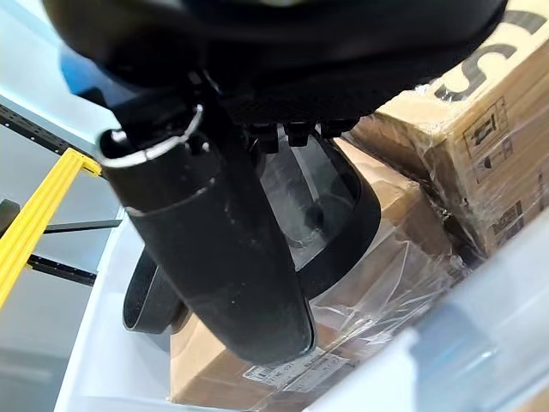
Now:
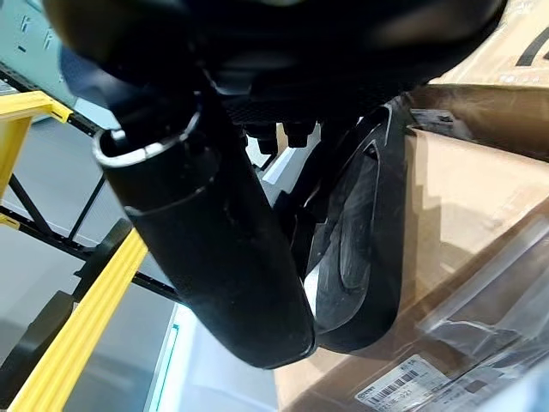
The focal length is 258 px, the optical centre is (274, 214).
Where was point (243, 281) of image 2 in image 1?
on the gripper
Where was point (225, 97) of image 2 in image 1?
on the gripper
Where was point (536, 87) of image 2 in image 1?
[391, 112]
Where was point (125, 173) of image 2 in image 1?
on the gripper
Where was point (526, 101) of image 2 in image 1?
[385, 123]
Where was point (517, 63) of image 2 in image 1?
hidden
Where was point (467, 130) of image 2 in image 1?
[351, 136]
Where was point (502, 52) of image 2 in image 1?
hidden
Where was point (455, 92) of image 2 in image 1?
hidden
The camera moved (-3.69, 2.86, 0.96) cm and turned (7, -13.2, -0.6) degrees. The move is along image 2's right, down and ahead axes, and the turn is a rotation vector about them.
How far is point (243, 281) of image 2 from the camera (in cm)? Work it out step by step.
Match in image 1: it moves with the camera, so can't triangulate
Estimated depth ≈ 6.4 cm
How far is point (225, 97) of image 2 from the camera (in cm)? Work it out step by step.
Match in image 1: it moves with the camera, so can't triangulate
Estimated depth ≈ 5.6 cm
